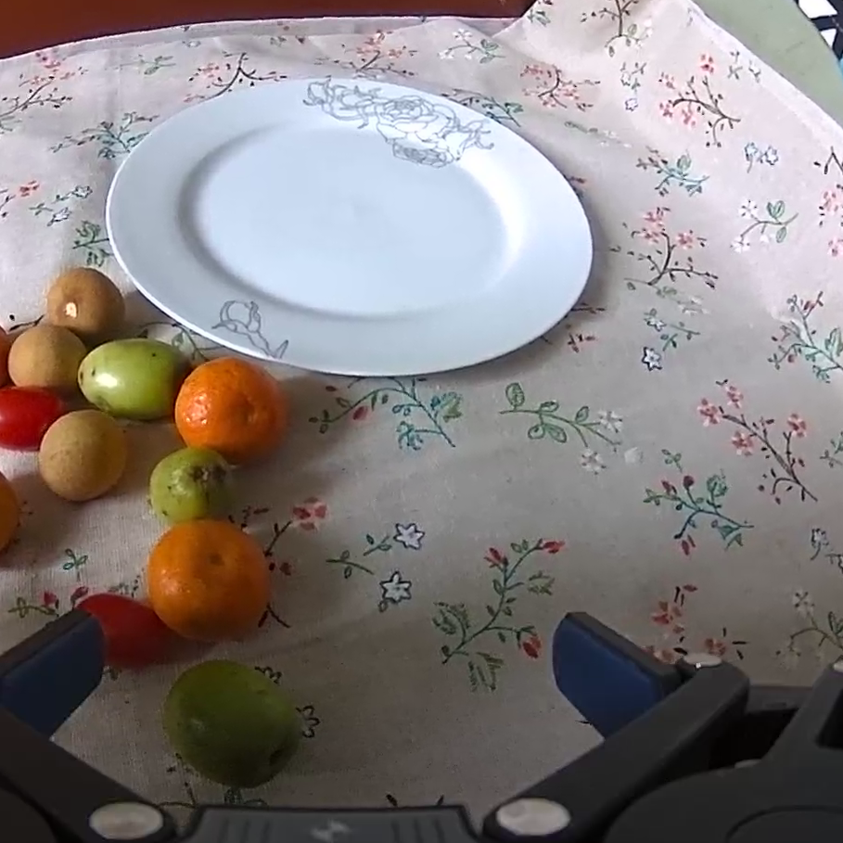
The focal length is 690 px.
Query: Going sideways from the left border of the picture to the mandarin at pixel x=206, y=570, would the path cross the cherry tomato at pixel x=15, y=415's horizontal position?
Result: yes
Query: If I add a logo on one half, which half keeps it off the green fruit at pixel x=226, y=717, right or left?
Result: right
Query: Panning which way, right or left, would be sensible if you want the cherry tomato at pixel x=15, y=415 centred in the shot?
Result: left
